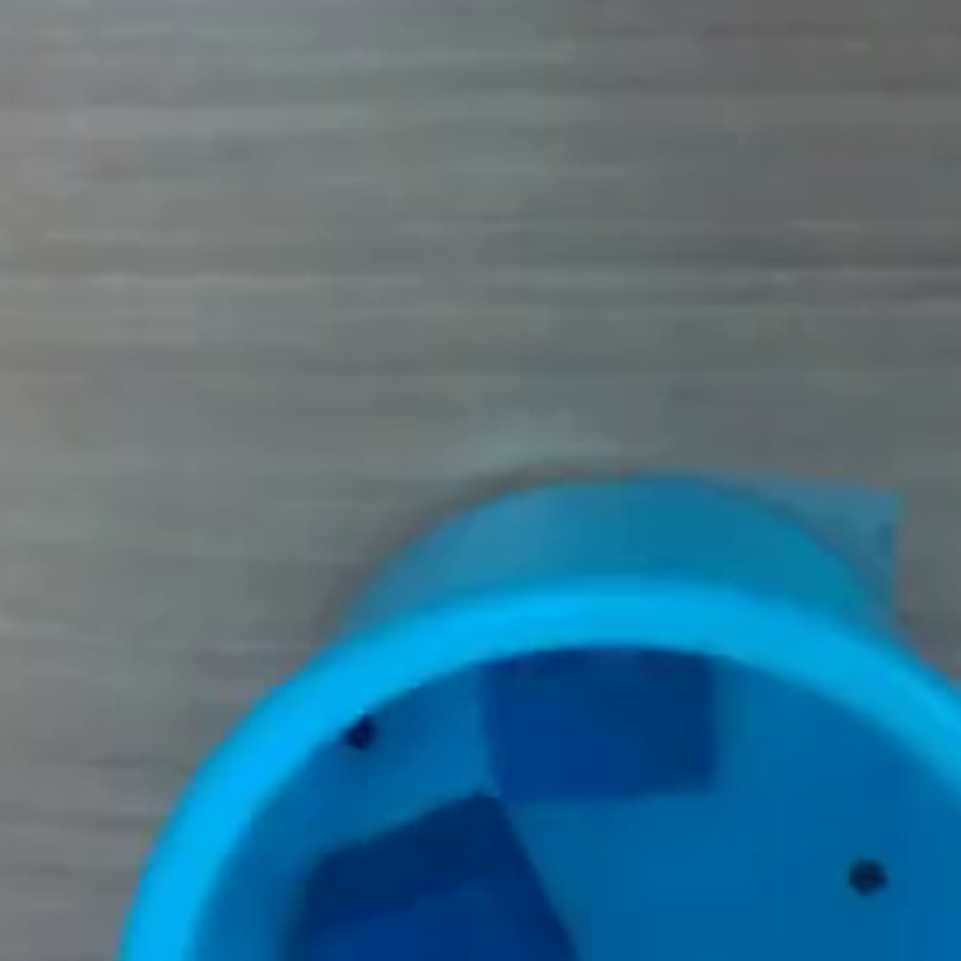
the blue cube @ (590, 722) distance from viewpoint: 250 millimetres.
